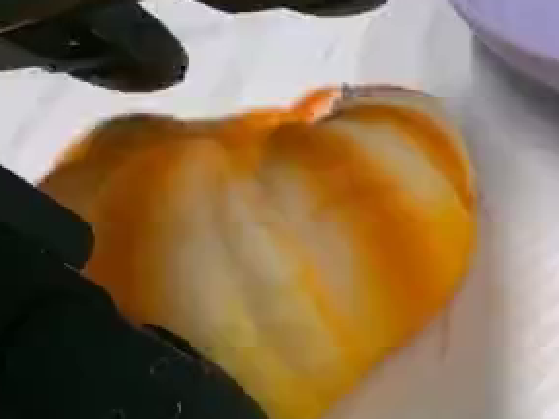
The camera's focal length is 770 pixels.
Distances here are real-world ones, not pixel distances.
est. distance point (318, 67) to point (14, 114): 14 centimetres
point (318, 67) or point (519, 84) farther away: point (318, 67)
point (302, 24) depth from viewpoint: 29 centimetres
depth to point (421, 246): 15 centimetres
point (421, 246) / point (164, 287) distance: 5 centimetres
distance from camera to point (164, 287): 13 centimetres
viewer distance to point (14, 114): 33 centimetres
